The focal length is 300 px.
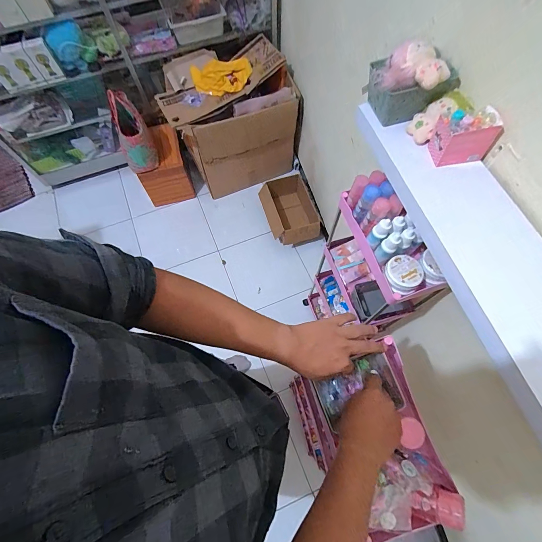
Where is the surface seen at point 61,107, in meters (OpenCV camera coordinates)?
(-0.985, -0.766, 1.420)

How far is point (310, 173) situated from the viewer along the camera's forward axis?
174.5 centimetres

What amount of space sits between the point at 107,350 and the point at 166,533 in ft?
0.455

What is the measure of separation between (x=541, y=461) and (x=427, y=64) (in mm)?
921

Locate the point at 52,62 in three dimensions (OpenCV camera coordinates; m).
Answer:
(-0.872, -0.834, 1.209)

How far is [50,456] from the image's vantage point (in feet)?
0.574

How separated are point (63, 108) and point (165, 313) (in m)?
1.563

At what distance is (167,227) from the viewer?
1871mm

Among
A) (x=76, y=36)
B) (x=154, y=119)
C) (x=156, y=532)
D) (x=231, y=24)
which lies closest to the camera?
(x=156, y=532)

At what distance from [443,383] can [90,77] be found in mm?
1853

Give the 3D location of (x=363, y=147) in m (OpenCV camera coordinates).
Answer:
(0.480, -0.637, 1.566)

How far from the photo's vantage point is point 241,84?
1.434 meters

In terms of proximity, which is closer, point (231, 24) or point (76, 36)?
point (76, 36)

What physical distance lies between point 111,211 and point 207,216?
64.1 cm

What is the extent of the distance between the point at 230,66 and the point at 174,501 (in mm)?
1646

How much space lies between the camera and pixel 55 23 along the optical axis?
1.107 m

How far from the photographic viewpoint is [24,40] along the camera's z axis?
1105mm

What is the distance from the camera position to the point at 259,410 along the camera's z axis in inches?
16.17

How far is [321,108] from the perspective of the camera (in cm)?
164.3

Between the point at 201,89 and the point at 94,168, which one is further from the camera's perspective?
the point at 94,168

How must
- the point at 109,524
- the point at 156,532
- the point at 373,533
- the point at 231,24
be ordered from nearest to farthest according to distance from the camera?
the point at 109,524 < the point at 156,532 < the point at 373,533 < the point at 231,24

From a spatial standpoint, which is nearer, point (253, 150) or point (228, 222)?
point (253, 150)

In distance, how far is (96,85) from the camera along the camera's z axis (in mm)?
1386
